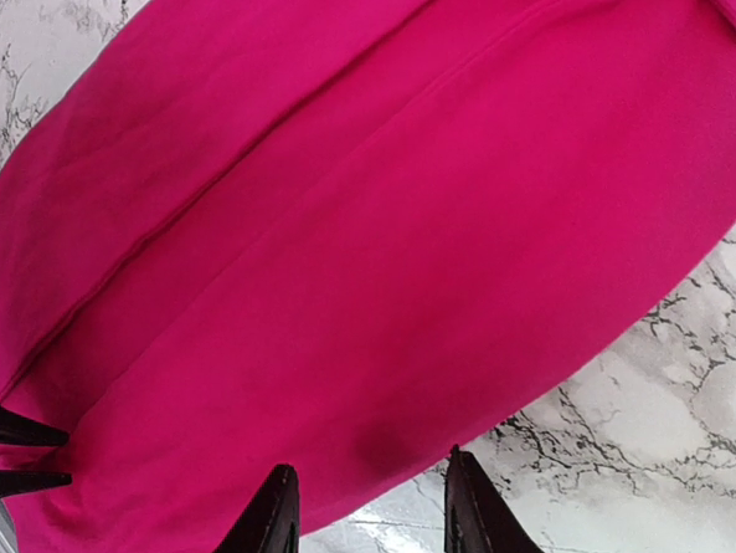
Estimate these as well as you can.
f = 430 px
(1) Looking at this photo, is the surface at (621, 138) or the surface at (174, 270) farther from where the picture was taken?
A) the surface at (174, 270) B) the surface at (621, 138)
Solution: A
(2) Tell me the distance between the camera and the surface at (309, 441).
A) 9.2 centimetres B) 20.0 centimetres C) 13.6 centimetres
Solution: C
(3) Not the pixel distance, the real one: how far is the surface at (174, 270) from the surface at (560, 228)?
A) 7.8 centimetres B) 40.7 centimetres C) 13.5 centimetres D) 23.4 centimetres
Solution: C
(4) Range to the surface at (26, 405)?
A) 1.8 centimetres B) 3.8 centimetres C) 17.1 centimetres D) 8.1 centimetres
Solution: C
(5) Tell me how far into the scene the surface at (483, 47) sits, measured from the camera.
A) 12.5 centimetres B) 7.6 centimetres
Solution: A
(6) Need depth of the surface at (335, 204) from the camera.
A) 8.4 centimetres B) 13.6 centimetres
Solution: B
